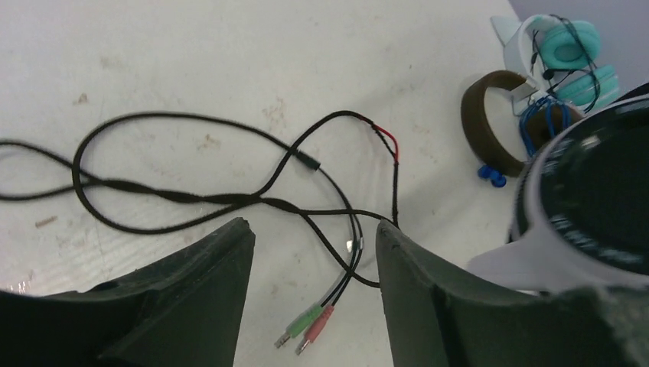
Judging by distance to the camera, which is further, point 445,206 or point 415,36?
point 415,36

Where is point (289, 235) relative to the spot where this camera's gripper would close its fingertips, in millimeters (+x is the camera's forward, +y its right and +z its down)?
(145, -24, 25)

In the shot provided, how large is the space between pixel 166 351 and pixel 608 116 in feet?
0.55

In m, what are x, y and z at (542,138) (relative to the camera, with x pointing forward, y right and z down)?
(0.463, 0.310, -0.070)

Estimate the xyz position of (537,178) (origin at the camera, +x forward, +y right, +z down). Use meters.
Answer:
(0.136, 0.089, -0.004)

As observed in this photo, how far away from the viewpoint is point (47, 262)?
8.46 inches

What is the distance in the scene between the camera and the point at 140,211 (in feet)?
0.81

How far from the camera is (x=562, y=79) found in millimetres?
556

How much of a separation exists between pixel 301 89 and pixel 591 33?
0.51 m

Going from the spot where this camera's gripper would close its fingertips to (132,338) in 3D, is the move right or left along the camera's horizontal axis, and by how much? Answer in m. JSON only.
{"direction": "left", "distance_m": 0.029}

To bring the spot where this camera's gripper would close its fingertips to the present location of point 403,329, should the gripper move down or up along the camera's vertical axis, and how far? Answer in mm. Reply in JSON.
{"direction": "down", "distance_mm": 23}

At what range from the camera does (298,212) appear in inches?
11.84

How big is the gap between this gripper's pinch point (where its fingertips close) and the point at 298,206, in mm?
156

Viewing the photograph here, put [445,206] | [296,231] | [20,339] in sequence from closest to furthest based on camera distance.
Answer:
[20,339] → [296,231] → [445,206]

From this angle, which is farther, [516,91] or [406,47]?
[516,91]

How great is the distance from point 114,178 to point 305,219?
0.16m

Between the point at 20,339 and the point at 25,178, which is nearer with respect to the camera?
the point at 20,339

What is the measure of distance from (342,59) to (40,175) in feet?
0.96

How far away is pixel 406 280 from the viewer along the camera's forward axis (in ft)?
0.30

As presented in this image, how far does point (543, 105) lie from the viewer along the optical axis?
472 millimetres

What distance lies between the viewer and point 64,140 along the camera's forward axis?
0.23 m

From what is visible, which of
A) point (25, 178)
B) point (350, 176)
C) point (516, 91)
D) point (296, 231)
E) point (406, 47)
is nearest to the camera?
point (25, 178)

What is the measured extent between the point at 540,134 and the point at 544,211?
0.41 m

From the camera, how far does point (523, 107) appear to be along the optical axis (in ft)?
1.59

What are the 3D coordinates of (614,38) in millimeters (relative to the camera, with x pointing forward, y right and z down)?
(539, 481, -245)

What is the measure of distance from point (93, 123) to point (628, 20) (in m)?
0.74

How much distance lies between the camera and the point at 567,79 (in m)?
0.55
